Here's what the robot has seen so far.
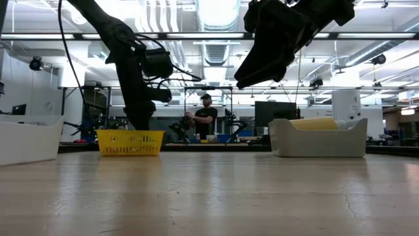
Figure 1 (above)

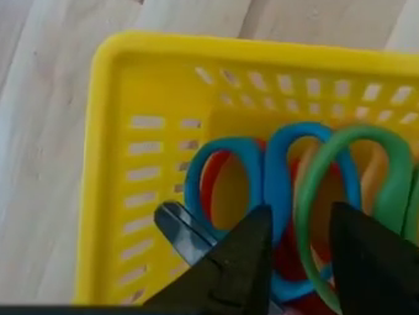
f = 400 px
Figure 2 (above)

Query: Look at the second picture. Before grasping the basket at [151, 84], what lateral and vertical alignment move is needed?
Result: 3.9 centimeters to the left; 3.6 centimeters up
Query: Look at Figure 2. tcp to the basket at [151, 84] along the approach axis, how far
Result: around 0.5 centimeters
